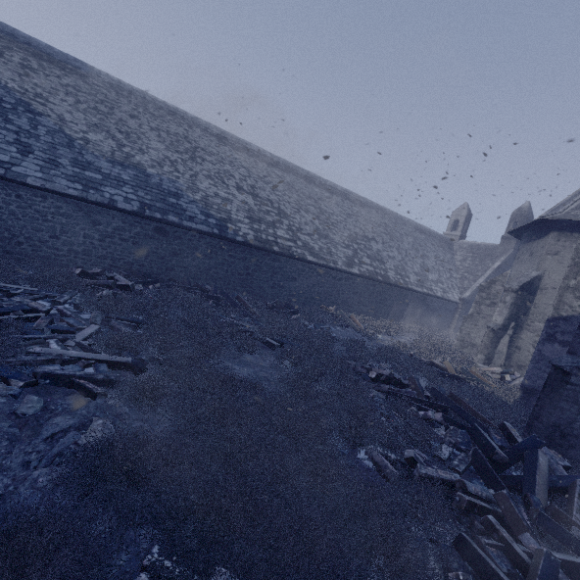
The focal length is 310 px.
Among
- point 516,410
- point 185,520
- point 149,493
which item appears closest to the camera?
point 185,520

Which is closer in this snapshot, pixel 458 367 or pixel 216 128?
pixel 458 367

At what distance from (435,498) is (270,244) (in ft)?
41.7

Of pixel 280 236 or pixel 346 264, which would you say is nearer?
pixel 280 236

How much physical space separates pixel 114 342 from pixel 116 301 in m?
2.55

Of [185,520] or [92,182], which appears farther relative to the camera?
[92,182]

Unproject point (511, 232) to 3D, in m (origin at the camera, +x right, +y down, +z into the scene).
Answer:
(11.96, -3.10, 17.16)

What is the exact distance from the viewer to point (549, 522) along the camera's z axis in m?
4.02

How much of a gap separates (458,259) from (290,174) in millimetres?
19214

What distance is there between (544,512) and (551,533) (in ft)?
1.51

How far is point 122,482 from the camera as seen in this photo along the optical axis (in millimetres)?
3103

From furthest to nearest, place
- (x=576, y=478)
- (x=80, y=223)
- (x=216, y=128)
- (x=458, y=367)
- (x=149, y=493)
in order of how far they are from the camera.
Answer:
(x=216, y=128)
(x=458, y=367)
(x=80, y=223)
(x=576, y=478)
(x=149, y=493)

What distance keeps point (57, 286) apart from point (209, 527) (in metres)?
8.95

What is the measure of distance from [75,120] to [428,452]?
16.4 metres

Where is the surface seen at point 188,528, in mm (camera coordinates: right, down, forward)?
(-904, 2118, 2769)

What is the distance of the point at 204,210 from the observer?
46.4 feet

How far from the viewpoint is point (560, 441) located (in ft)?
21.7

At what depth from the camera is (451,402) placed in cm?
761

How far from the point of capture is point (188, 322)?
8.56 metres

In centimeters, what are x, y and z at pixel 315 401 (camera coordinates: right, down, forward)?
(49, 212, 600)

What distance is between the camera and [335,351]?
10086 mm

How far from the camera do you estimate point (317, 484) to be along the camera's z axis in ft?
12.6

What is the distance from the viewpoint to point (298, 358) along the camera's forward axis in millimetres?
8030
